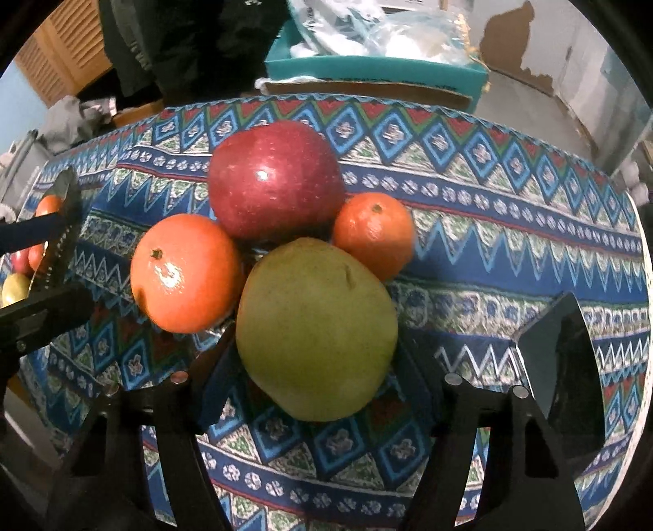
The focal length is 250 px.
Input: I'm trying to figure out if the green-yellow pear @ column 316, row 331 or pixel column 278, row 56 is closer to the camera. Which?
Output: green-yellow pear @ column 316, row 331
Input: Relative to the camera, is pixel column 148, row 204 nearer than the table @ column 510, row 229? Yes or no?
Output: No.
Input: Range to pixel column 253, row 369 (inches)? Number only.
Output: 3.6
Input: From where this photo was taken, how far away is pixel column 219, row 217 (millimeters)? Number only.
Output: 118
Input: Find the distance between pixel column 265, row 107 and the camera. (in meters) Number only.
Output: 0.185
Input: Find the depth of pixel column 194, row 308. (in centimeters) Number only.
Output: 10.8
